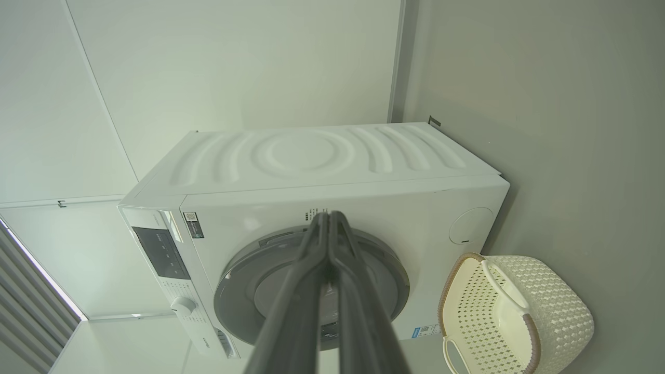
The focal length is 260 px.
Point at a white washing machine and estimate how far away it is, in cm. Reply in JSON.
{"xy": [220, 209], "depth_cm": 47.3}
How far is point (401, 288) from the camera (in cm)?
60.3
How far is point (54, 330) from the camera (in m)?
1.227
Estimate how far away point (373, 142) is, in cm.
70.2
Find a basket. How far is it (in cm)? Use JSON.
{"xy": [504, 292], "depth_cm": 42.8}
